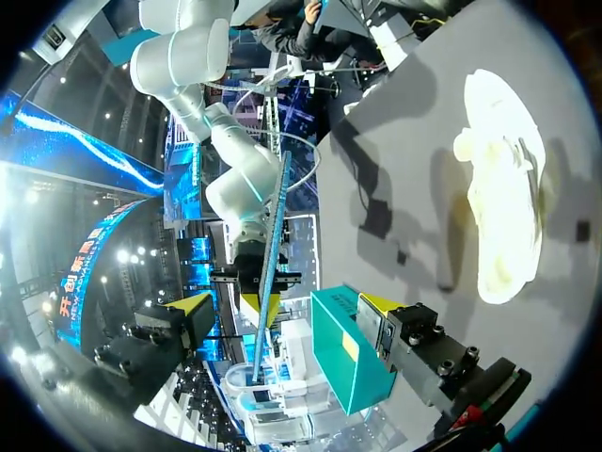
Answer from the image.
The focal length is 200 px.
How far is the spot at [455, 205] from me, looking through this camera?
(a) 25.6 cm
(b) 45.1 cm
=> (a)
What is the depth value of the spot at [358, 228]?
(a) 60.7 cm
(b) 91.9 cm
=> (a)
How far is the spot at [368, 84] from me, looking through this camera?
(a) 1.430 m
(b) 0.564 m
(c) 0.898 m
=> (a)
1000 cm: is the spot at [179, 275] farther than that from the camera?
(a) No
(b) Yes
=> (a)
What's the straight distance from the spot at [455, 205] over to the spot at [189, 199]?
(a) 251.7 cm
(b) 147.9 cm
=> (a)
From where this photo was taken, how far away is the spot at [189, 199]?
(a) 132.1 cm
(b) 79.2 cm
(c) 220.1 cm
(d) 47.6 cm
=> (c)
